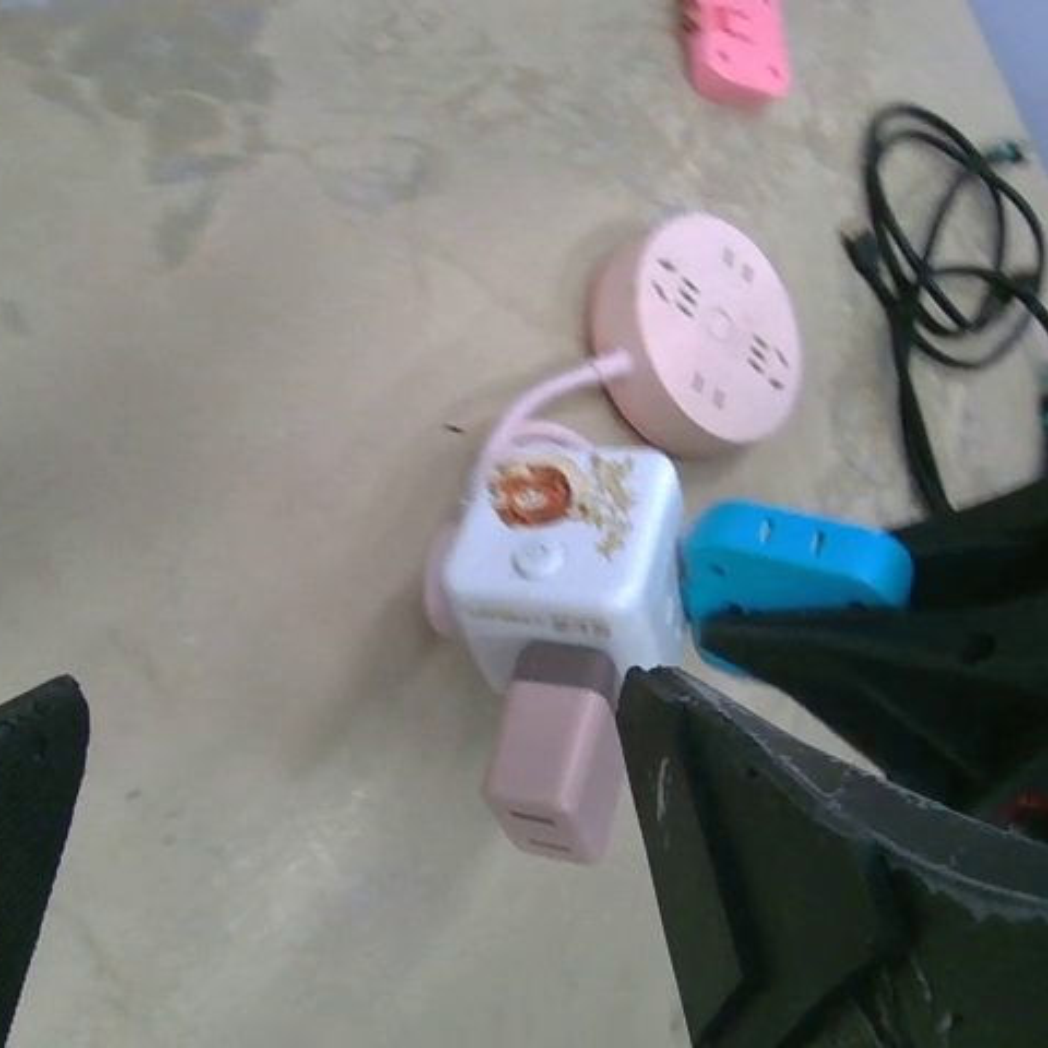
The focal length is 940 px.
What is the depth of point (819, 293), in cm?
47.8
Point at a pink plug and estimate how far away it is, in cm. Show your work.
Pixel: (555, 769)
Edge pixels: (537, 851), (585, 650)
Size in the image = sqrt((585 - 537)**2 + (851 - 650)**2) = 207 px
Physical size ~ 5.3 cm
Distance from the camera = focal length * physical size / size in the image = 940 * 5.3 / 207 = 24.1 cm
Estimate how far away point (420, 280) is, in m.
0.360
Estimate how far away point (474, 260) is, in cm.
37.4
